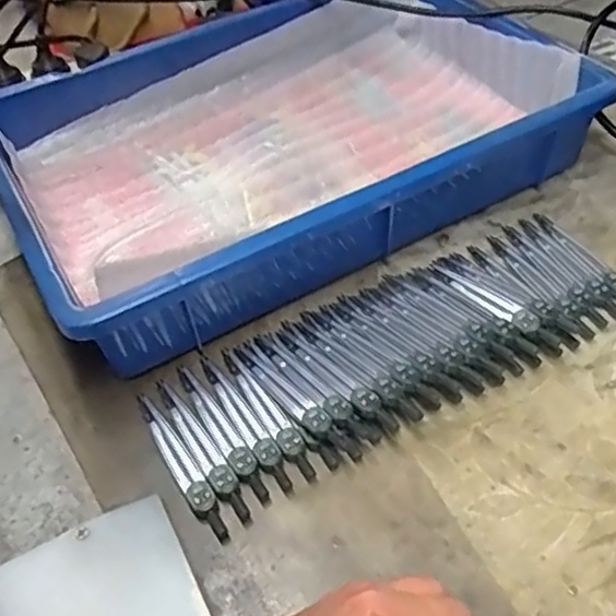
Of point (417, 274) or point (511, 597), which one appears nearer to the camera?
point (511, 597)

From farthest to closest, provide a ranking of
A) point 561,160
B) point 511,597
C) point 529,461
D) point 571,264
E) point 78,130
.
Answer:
point 78,130 → point 561,160 → point 571,264 → point 529,461 → point 511,597

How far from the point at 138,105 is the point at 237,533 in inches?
15.31

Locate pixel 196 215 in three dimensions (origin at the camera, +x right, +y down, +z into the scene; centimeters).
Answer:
(-8.2, -6.7, 50.8)

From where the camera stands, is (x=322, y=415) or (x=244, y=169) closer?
(x=322, y=415)

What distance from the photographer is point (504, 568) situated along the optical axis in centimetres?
34.4

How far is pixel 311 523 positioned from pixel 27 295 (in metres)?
0.265

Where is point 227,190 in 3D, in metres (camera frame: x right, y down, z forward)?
(-0.061, -0.090, 0.533)

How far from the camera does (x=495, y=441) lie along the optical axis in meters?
0.395

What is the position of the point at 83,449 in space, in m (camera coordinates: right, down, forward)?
(-0.133, 0.084, 0.412)

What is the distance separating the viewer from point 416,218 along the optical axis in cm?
47.9

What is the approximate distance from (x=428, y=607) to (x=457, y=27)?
48.6 centimetres

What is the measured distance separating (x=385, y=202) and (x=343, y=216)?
2.9cm

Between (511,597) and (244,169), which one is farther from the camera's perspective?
(244,169)

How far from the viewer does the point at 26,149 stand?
56.7cm

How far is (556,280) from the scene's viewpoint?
0.464 m

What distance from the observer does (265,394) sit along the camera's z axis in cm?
41.9

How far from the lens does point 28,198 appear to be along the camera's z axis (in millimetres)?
511

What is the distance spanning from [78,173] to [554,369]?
1.303ft

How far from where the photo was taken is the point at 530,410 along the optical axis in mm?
406

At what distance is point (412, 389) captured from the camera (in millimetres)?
406

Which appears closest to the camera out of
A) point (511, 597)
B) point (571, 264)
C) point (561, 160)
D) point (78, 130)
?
point (511, 597)

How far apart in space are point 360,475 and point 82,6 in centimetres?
55.2
